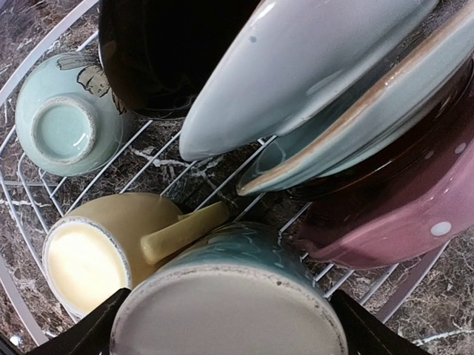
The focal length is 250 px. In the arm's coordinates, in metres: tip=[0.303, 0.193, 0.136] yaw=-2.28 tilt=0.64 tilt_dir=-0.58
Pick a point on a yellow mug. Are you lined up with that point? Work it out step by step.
Yellow mug: pixel (96, 251)
Going straight down, the gripper lands at: (230, 306)
Offset right in the picture ≈ -0.064 m
Offset up in the picture ≈ 0.019 m
Picture right, in the arm's axes = (cos(yaw), sin(yaw)) = (cos(-2.28), sin(-2.28)) = (-0.651, -0.759)
Picture up, in the arm's axes = (-sin(yaw), cos(yaw)) = (0.759, -0.651)
Move = offset right × picture right + offset up × picture up = -0.064 × (-0.651, -0.759) + 0.019 × (0.759, -0.651) = (0.056, 0.036) m
New position = tip + move = (0.303, 0.193) + (0.056, 0.036) = (0.359, 0.229) m
Distance to move = √(0.056² + 0.036²) = 0.067 m
Lined up (within 0.02 m)? 0.067 ≥ 0.02, so no
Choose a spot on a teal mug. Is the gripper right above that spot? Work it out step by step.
Teal mug: pixel (237, 296)
Going straight down, the gripper lands at: (230, 306)
Offset right in the picture ≈ 0.005 m
Offset up in the picture ≈ 0.015 m
Picture right, in the arm's axes = (cos(yaw), sin(yaw)) = (cos(-2.28), sin(-2.28)) = (-0.651, -0.759)
Picture up, in the arm's axes = (-sin(yaw), cos(yaw)) = (0.759, -0.651)
Move = offset right × picture right + offset up × picture up = 0.005 × (-0.651, -0.759) + 0.015 × (0.759, -0.651) = (0.008, -0.014) m
New position = tip + move = (0.303, 0.193) + (0.008, -0.014) = (0.311, 0.179) m
Distance to move = √(0.008² + (-0.014)²) = 0.016 m
Lined up (within 0.02 m)? 0.016 < 0.02, so yes
